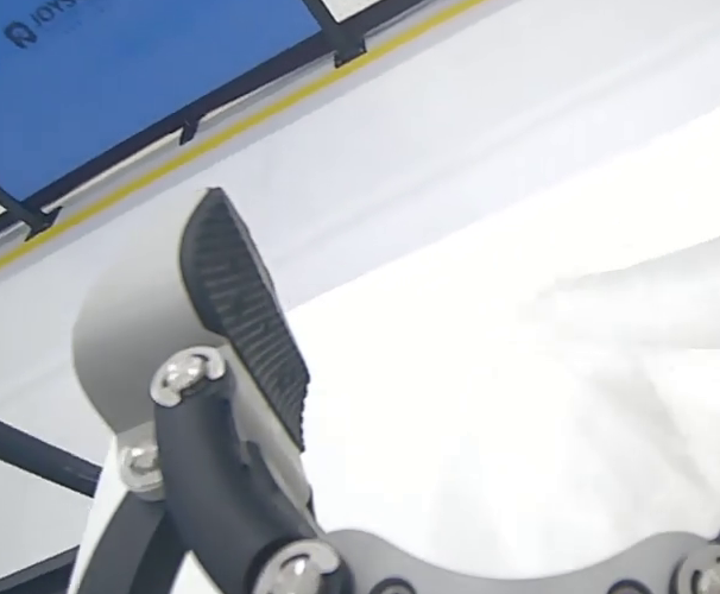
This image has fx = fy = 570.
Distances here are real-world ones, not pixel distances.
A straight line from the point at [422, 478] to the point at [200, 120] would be 2.37 m long.
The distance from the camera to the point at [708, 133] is 0.26 m.
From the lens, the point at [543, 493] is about 0.22 m away.
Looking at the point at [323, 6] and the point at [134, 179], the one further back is the point at [134, 179].
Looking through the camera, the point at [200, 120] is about 2.39 m away.
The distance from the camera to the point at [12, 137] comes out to 2.35 m.
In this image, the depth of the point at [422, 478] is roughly 0.26 m.
